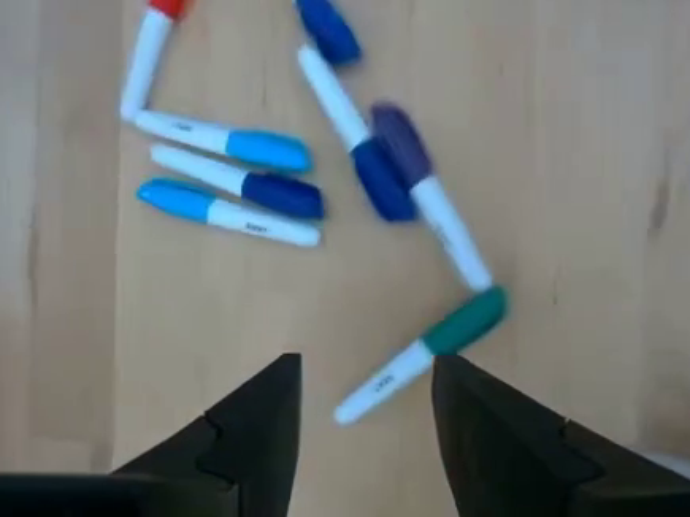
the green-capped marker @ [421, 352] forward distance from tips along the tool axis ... 3.7in
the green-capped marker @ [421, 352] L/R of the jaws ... right
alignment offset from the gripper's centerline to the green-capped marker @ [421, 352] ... right: 1.2in / down: 1.6in
